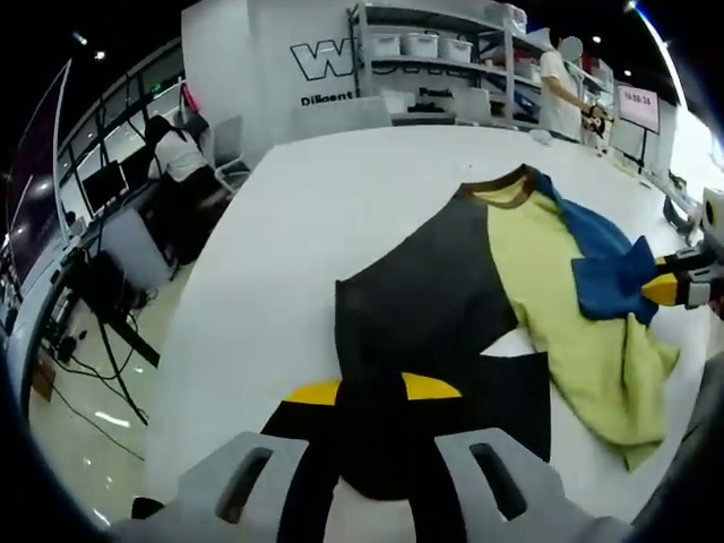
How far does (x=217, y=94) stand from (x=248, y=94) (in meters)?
0.31

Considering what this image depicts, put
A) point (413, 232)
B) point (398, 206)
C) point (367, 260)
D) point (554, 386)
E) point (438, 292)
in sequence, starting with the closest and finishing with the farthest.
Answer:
point (554, 386)
point (438, 292)
point (367, 260)
point (413, 232)
point (398, 206)

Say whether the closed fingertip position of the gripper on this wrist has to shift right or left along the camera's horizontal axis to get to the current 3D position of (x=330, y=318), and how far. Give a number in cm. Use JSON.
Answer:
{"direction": "left", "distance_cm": 2.6}

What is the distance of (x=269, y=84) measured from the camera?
1.69 meters

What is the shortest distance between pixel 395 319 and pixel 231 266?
200 millimetres

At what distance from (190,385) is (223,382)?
3.6 centimetres

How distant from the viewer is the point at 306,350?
0.16 m

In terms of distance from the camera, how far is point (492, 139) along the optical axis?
2.196ft

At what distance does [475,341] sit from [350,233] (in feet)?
0.58

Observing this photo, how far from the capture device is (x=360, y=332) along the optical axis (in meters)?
0.15

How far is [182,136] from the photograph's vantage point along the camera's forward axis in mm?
1144

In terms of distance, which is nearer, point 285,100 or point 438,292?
point 438,292

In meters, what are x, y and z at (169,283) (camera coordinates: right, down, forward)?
(-1.686, 0.102, 1.525)

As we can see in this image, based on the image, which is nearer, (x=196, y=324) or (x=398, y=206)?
(x=196, y=324)

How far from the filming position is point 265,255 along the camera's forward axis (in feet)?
0.84

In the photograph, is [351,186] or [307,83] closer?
[351,186]

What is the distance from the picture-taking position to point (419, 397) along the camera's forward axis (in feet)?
0.27

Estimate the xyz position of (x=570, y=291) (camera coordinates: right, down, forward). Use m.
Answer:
(0.193, 0.019, 0.166)

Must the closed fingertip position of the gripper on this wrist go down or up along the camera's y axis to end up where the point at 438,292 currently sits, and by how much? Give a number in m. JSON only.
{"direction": "up", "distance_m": 0.034}

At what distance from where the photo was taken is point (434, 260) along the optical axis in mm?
216

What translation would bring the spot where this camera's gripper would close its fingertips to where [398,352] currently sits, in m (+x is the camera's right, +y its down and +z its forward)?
(0.023, 0.002, 0.024)

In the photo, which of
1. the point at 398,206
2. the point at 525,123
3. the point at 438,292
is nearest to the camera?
the point at 438,292

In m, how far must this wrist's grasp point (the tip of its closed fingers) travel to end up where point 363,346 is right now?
0.02

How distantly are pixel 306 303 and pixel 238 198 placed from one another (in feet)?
1.15

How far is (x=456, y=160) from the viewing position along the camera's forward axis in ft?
1.51

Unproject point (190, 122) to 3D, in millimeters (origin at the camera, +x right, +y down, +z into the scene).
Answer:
(-1563, -1313, 1374)

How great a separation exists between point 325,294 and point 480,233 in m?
0.18
